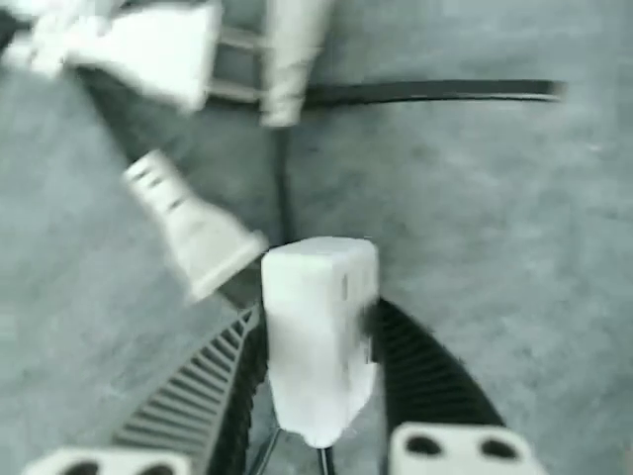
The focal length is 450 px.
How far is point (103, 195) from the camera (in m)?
0.124
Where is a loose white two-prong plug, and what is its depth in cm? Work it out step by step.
Pixel: (198, 233)
Endpoints: (140, 157), (233, 275)
Apparent size = √((233 - 140)² + (275 - 157)²) = 150 px
Actual size ≈ 4.2 cm
Distance from the camera = focal length × actual size / apparent size = 450 × 4.2 / 150 = 12.6 cm
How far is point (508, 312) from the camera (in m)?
0.139
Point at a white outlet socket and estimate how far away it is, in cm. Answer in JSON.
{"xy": [321, 346], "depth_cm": 11.0}
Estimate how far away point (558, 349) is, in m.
0.142
